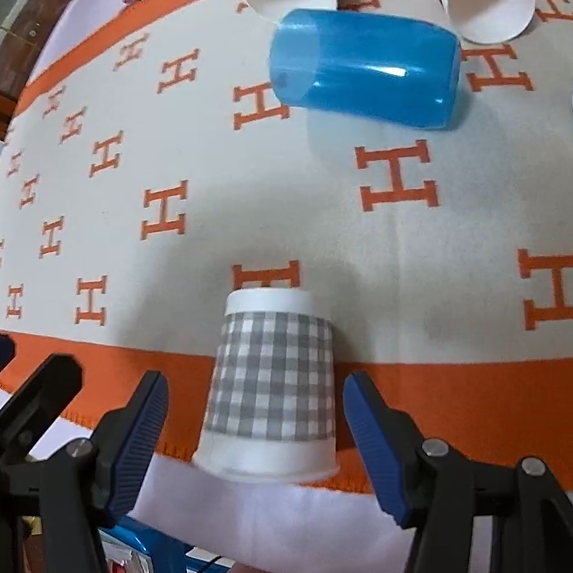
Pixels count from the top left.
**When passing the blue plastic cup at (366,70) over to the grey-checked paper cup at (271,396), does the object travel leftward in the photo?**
Yes

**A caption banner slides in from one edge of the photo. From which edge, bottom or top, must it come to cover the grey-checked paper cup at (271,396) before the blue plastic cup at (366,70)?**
Bottom

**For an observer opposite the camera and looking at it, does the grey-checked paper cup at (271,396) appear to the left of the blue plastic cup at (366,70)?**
No

